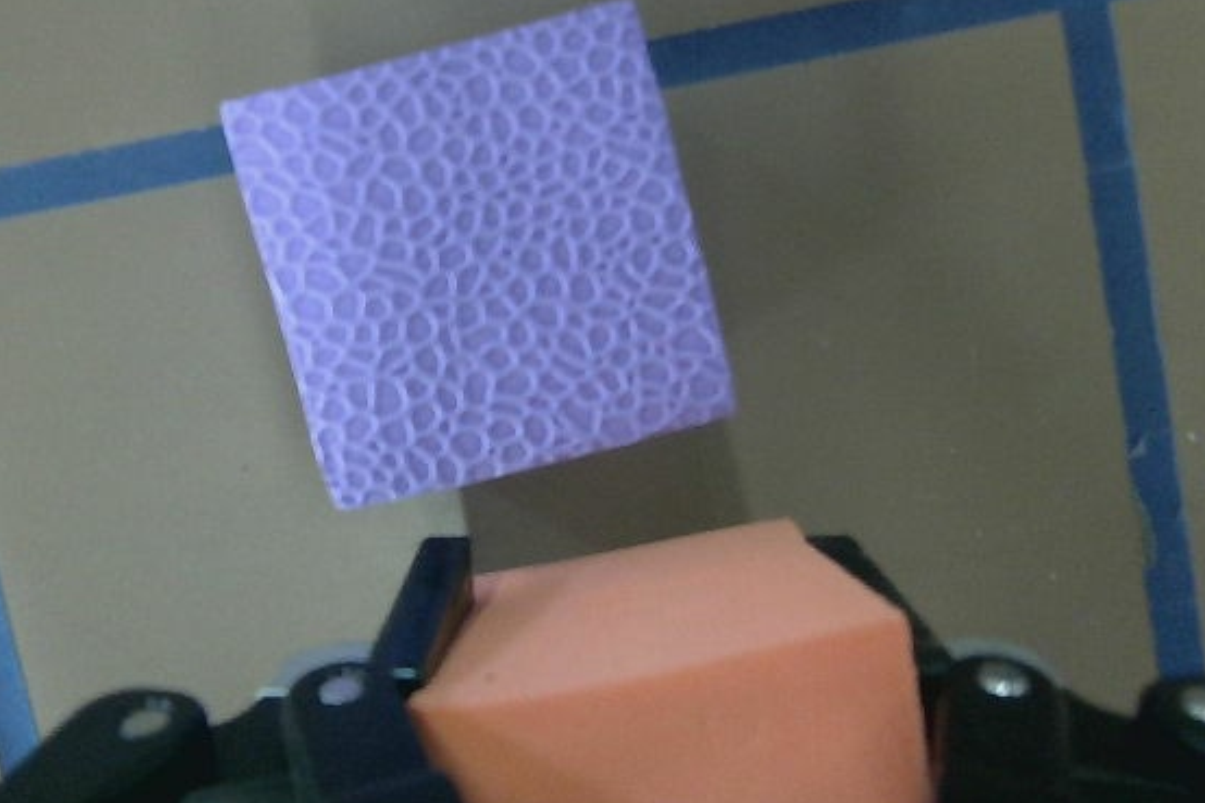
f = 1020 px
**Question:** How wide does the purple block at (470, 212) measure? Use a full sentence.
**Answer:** The true width of the purple block at (470, 212) is 0.057 m.

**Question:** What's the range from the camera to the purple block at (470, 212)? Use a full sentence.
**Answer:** The photo places the purple block at (470, 212) at a depth of 0.137 m.

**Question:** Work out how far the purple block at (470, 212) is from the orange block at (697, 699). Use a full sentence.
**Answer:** Going straight from the purple block at (470, 212) to the orange block at (697, 699) covers 0.069 m.

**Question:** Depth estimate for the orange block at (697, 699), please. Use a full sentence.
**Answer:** The orange block at (697, 699) is at a depth of 0.104 m.

